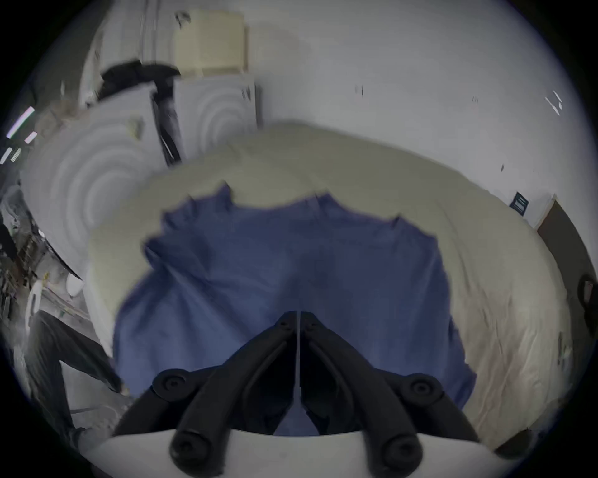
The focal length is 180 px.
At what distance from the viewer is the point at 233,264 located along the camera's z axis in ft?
0.745

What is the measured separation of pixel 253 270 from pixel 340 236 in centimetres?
13.7

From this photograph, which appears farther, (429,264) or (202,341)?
(429,264)

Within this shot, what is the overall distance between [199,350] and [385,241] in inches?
11.81

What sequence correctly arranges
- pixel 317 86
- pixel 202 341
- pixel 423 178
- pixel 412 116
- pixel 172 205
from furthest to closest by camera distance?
pixel 317 86 > pixel 412 116 > pixel 423 178 > pixel 172 205 > pixel 202 341

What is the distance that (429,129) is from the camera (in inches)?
25.72

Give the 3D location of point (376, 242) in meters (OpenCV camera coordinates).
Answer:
(0.120, 0.005, 0.259)

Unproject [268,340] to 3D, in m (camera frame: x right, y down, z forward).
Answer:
(-0.015, 0.049, 0.075)

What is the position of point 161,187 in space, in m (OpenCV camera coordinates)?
(-0.381, -0.144, 0.378)

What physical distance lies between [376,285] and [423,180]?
1.473 feet

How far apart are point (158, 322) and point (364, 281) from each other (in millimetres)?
278

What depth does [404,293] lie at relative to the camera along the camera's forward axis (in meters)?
0.203

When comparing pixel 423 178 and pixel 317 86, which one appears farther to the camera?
pixel 317 86

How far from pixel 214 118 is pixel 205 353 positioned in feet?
2.946

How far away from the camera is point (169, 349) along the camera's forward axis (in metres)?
0.147

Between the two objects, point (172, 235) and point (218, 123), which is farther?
point (218, 123)

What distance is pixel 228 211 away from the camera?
0.302 m

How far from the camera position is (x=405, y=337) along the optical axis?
16.2 centimetres

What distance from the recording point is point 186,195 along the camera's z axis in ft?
1.124

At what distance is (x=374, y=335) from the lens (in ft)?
0.553

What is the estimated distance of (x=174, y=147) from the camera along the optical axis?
1.850ft

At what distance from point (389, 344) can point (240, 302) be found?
0.593 feet

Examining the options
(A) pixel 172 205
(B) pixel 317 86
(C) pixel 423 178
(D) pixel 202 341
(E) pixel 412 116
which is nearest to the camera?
(D) pixel 202 341
